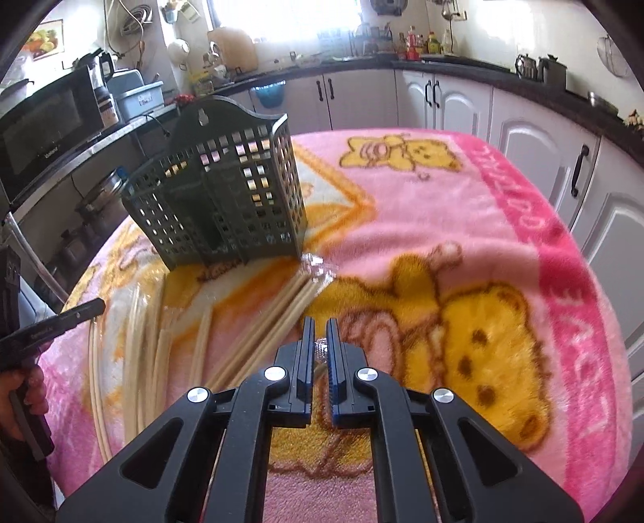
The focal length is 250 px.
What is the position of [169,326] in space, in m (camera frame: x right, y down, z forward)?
(-0.147, 0.060, 0.204)

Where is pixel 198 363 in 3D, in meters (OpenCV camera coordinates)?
(-0.099, 0.081, 0.173)

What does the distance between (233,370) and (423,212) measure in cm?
24.8

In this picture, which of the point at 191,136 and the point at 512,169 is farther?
the point at 512,169

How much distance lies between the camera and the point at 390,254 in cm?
21.8

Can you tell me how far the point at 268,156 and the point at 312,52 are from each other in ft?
6.008

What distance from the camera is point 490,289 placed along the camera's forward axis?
175 millimetres

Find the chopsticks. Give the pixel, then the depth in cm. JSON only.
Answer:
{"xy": [281, 317], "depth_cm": 19.2}

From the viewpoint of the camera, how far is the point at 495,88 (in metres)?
0.436

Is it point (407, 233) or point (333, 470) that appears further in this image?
point (407, 233)

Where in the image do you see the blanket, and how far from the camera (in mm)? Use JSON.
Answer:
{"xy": [442, 200], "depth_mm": 270}

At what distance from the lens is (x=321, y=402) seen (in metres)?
0.143

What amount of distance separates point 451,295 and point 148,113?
143.7 centimetres

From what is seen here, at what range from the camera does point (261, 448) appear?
0.043 meters

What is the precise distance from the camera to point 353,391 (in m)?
0.070

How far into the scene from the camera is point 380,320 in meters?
0.179

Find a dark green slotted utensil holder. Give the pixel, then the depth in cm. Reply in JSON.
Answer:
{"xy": [226, 193], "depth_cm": 18.9}

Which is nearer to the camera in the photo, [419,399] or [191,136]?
[419,399]

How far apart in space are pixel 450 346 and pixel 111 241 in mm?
578

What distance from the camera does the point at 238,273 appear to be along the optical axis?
0.239 meters
